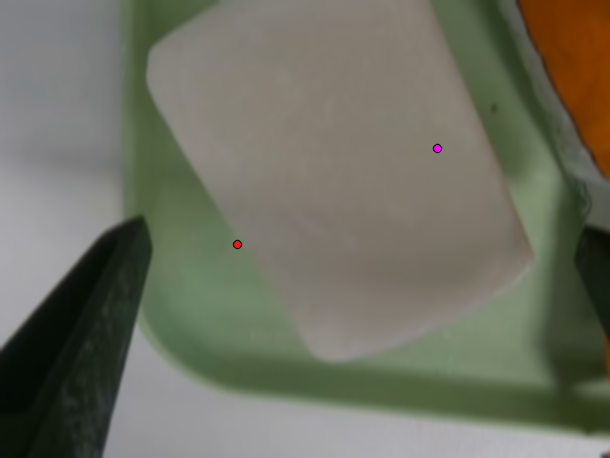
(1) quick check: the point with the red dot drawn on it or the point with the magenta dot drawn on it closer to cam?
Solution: the point with the magenta dot drawn on it
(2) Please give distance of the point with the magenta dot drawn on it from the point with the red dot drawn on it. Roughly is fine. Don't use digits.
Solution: sixty-six millimetres
